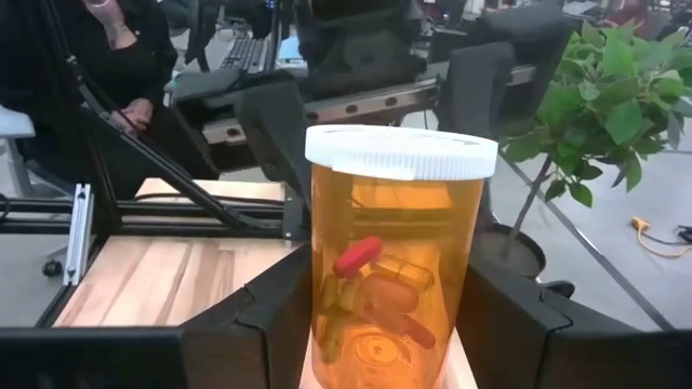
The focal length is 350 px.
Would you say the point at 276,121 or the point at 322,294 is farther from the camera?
the point at 276,121

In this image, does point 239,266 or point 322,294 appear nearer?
point 322,294

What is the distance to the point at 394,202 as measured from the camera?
0.234 feet

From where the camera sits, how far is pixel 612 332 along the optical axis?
0.05 metres

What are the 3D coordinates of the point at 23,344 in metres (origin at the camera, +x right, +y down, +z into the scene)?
(-0.033, 0.015, 0.035)

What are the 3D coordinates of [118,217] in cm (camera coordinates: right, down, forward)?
(-38.5, 3.5, 59.0)

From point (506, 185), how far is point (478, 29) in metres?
2.61

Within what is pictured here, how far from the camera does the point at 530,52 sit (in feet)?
0.55

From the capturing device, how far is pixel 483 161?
7.1cm

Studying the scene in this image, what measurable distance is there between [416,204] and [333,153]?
2.0 cm

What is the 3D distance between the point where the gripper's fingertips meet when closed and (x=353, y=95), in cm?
9.6

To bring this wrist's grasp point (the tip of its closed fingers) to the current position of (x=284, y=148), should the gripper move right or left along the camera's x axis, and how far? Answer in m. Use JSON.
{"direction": "left", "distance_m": 0.037}

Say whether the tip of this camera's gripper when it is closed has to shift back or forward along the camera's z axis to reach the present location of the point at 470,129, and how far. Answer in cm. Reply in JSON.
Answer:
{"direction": "forward", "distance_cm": 4.4}

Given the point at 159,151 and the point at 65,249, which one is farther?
the point at 65,249

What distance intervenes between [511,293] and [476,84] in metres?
0.11

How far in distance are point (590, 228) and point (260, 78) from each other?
2664 millimetres

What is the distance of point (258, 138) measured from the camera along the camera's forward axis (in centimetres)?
15.6

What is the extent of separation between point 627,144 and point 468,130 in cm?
27.9

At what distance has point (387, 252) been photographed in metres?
0.07

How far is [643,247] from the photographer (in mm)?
2145

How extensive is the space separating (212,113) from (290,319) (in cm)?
12.3

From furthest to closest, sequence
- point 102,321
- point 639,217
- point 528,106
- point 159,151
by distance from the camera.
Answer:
1. point 639,217
2. point 159,151
3. point 102,321
4. point 528,106

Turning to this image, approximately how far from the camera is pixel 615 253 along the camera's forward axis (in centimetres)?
207.3

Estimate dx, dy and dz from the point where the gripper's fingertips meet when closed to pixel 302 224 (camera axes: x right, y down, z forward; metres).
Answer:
(-0.092, 0.031, 0.539)

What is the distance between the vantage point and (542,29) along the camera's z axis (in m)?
0.16

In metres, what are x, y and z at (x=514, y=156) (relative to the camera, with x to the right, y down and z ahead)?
(0.191, -0.047, 0.399)

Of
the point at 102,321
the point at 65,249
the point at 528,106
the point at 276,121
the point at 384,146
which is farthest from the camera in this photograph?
the point at 65,249
